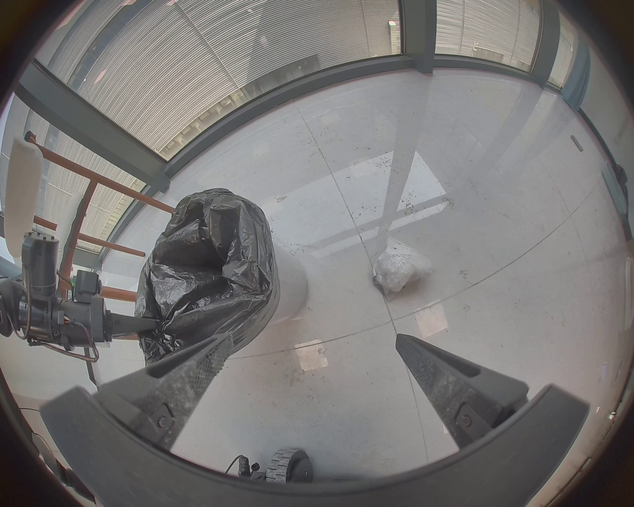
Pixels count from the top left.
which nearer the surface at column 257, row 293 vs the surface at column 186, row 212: the surface at column 257, row 293
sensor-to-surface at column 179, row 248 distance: 214 millimetres
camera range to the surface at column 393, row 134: 436 millimetres
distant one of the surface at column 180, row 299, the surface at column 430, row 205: the surface at column 430, row 205
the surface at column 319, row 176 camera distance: 464 millimetres
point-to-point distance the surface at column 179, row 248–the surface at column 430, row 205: 521 millimetres
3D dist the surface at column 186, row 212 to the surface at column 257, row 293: 174 millimetres
